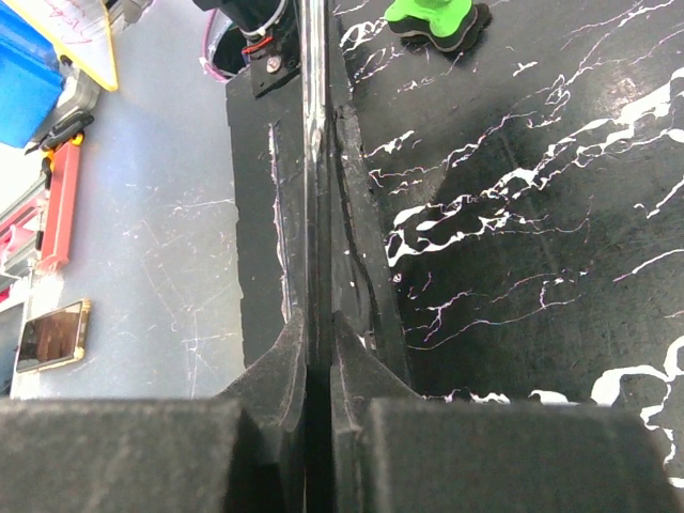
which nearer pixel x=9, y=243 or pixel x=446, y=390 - Pixel x=446, y=390
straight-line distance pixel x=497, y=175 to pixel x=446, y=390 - 15 cm
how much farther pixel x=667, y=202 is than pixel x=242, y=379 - 16 cm
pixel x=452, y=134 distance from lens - 34 cm
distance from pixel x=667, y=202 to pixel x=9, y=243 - 89 cm
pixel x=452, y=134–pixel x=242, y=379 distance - 29 cm
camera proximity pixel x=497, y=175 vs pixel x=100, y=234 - Pixel x=497, y=175
